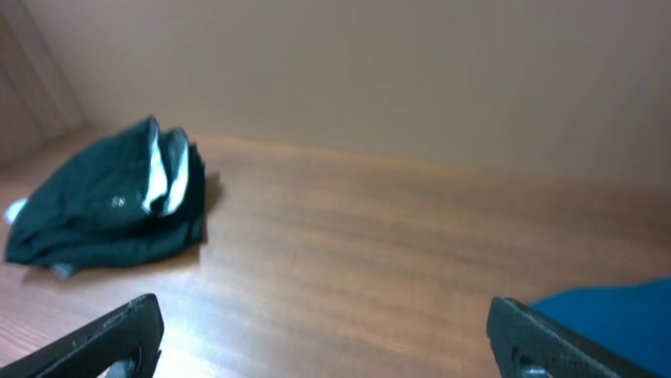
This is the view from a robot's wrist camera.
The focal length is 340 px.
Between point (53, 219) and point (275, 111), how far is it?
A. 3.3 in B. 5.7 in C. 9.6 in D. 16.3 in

D

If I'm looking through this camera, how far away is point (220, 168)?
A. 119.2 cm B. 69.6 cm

B

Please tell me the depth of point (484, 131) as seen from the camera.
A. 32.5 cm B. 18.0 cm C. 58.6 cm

C

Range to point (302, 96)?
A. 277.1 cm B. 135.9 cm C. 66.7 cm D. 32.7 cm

C

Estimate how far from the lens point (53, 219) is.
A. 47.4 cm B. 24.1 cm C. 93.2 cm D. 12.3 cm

A

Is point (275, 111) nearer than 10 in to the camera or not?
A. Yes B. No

B

